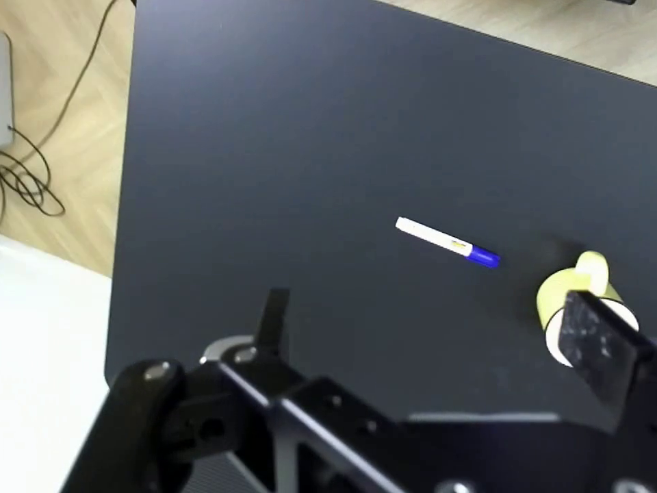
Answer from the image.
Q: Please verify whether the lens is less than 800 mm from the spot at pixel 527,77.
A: yes
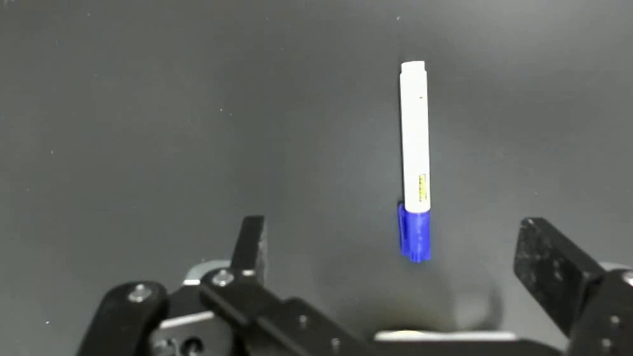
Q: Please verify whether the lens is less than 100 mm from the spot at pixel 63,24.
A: no
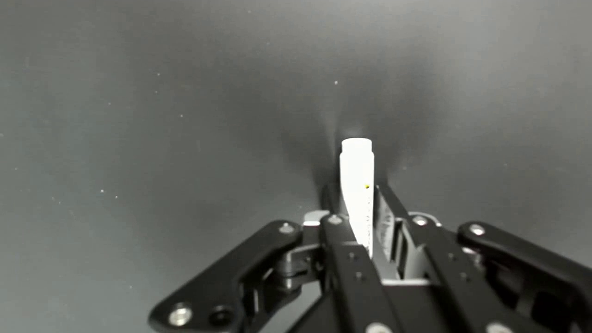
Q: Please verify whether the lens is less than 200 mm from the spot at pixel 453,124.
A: yes
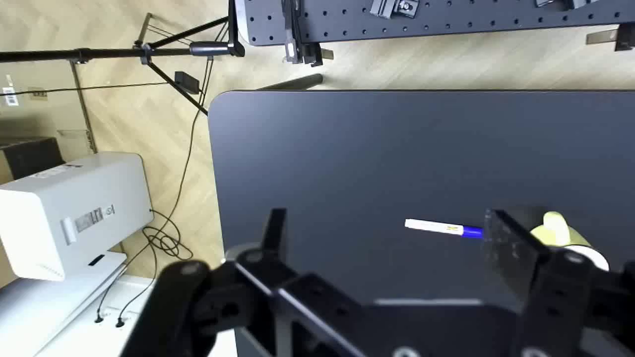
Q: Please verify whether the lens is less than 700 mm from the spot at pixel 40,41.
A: no
